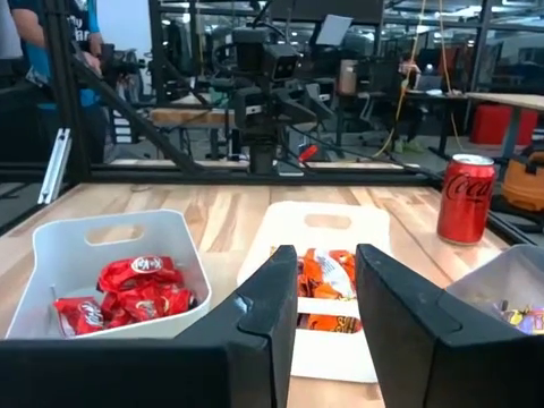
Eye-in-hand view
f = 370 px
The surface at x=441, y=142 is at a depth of 421.7 cm.
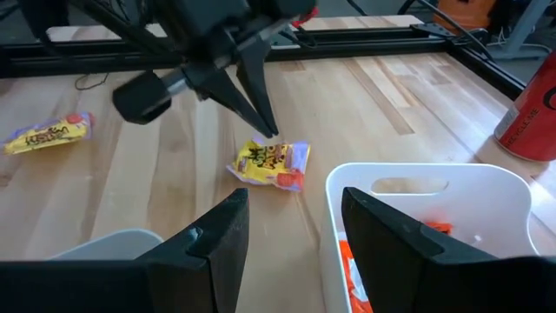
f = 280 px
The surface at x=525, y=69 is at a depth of 224.7 cm.
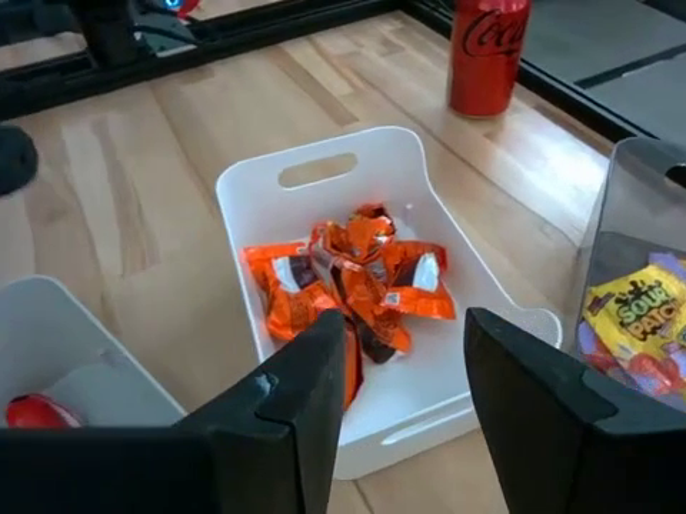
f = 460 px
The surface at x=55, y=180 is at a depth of 43.4 cm.
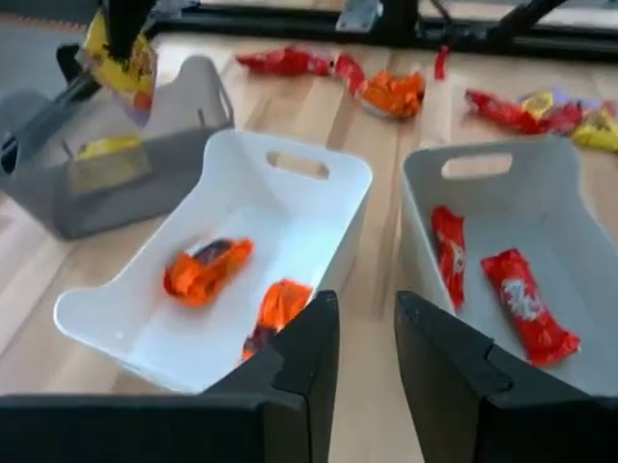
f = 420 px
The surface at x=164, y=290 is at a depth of 32.2 cm.
